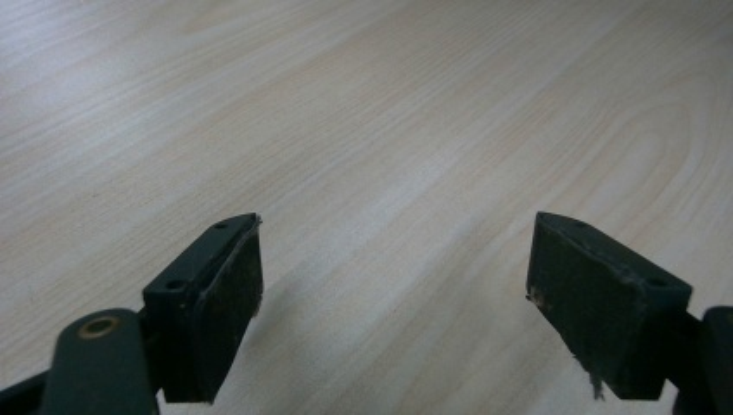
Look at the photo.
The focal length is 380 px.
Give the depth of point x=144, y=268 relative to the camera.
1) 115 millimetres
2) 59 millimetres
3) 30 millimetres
1

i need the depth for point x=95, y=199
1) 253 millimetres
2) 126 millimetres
2

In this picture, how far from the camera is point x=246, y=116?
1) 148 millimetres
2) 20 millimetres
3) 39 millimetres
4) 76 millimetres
1

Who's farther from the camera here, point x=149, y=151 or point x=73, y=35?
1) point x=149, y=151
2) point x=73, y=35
2

